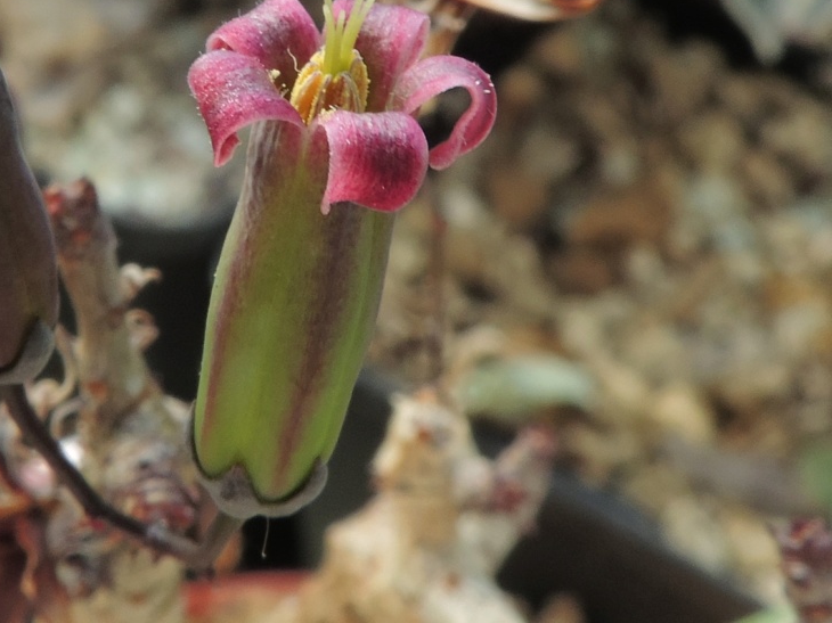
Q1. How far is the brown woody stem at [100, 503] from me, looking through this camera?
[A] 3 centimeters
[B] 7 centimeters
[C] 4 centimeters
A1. B

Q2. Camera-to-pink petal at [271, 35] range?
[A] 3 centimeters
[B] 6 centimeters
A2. B

